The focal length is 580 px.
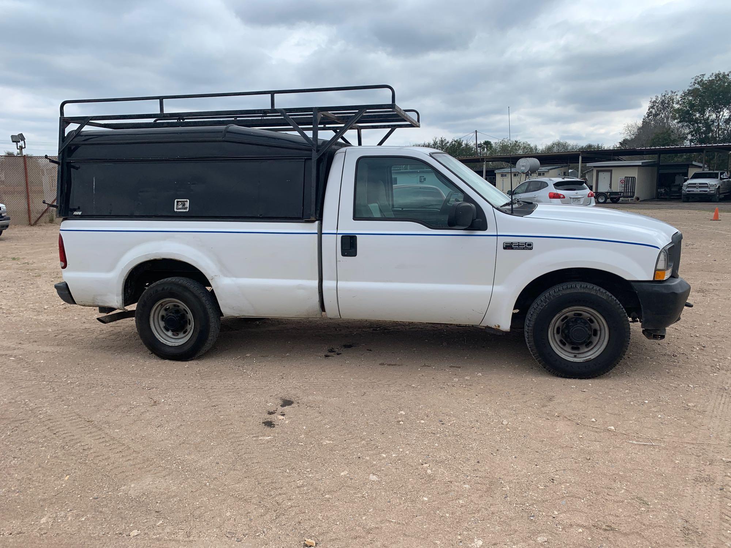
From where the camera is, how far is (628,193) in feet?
123

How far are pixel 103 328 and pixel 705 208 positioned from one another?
29211mm

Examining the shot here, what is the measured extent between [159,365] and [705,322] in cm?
587

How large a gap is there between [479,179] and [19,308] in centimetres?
628

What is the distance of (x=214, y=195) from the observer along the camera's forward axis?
5242mm

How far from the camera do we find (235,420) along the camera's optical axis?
4.18 metres

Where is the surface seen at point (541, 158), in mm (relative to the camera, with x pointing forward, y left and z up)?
(42562, -13017, 8512)

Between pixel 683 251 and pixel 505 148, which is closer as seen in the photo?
pixel 683 251

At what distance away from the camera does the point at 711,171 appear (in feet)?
118

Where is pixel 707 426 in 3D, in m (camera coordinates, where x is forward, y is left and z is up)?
(3.93, -2.33, -1.04)

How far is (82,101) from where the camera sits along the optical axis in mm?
5613

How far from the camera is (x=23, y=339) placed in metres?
6.28

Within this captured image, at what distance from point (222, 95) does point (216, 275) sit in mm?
1676

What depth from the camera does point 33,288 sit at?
898 centimetres

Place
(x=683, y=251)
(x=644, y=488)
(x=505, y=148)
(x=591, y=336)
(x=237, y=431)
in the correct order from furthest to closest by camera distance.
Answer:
(x=505, y=148) > (x=683, y=251) > (x=591, y=336) > (x=237, y=431) > (x=644, y=488)

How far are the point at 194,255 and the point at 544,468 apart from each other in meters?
3.48

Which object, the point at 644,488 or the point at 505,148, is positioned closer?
the point at 644,488

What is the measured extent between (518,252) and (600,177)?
3657 cm

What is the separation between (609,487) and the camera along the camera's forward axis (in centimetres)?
321

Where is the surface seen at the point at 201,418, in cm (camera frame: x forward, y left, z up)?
(423, 121, -106)

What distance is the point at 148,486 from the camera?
10.9 feet

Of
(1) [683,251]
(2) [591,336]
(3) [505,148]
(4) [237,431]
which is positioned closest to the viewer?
(4) [237,431]

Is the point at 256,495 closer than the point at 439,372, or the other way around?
the point at 256,495
